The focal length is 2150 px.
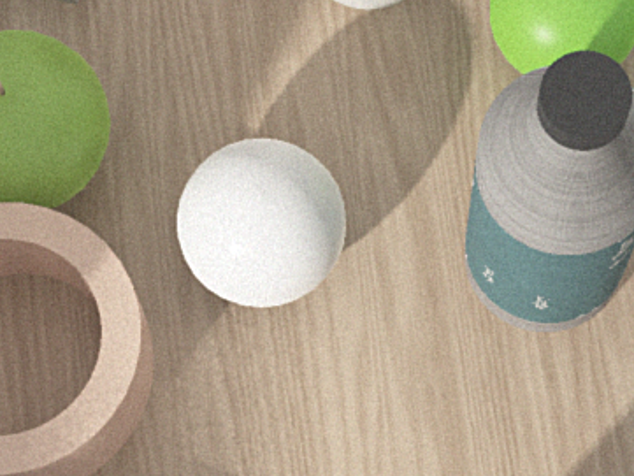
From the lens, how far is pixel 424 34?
89.4cm

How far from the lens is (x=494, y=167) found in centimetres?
73.3

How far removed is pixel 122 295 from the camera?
815mm

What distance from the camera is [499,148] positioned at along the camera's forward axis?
72.9 centimetres

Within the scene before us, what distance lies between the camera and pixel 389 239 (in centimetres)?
86.8

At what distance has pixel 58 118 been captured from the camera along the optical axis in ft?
2.697

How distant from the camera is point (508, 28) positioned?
2.785 feet
